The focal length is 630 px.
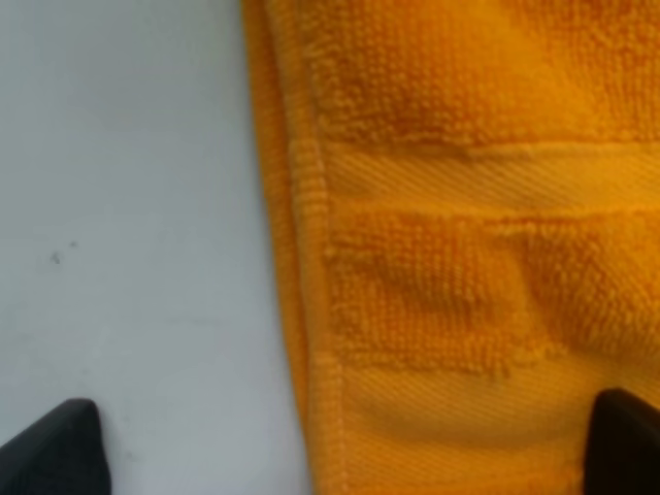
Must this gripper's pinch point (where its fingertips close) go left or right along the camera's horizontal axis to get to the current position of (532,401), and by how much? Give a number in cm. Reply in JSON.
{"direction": "right", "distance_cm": 3.2}

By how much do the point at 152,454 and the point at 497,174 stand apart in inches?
3.47

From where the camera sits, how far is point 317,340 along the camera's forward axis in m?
0.11

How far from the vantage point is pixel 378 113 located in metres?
0.10

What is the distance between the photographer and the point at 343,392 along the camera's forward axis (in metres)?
0.11

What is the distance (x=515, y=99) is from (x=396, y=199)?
0.02 meters

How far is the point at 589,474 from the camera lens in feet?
0.39

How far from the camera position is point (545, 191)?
9.8 centimetres

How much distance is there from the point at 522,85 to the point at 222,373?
0.248 ft

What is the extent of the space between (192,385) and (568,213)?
77 millimetres

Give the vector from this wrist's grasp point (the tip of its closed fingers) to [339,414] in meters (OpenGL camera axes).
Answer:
(-0.001, 0.001, 0.009)

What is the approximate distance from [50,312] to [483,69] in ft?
0.29

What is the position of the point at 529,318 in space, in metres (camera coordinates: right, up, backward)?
(0.033, -0.012, -0.105)

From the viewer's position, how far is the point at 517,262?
0.333 ft

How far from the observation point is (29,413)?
12.6 cm

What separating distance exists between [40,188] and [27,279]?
0.02 m

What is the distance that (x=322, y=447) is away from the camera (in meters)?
0.11

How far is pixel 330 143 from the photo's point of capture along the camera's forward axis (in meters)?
0.10

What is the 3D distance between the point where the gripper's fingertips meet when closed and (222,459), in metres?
0.03

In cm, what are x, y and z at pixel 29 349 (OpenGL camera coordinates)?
(-5.9, -2.0, -12.3)

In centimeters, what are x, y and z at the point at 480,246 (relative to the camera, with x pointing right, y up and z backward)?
(2.3, 0.0, -9.9)
